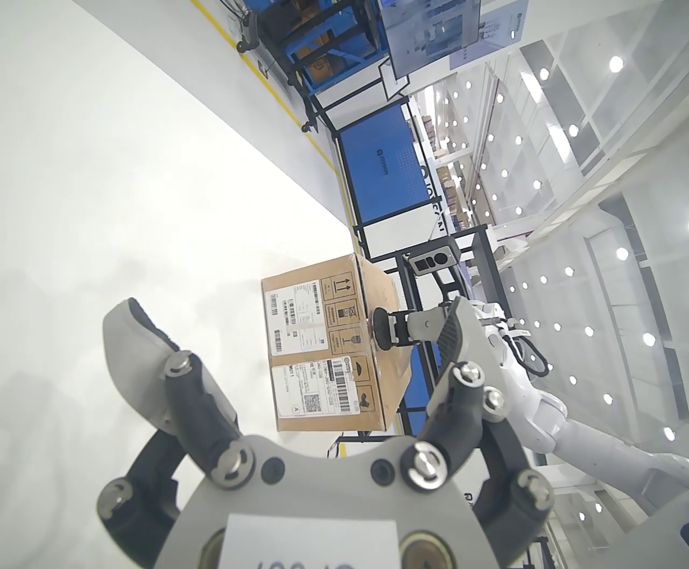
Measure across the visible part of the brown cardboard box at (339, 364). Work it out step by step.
Physical span ≈ 23.0 cm
Edges: (330, 260), (346, 429)
Span in the image = sqrt((346 - 330)^2 + (429 - 260)^2) = 170 px
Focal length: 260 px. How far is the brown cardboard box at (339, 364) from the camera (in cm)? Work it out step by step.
Distance = focal length * physical span / span in the image = 260 * 23.0 / 170 = 35.2 cm
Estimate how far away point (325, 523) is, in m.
0.047
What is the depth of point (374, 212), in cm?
345.0
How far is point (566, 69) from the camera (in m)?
3.260
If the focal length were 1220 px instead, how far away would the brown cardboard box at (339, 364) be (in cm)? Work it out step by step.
Distance = focal length * physical span / span in the image = 1220 * 23.0 / 170 = 165.1 cm
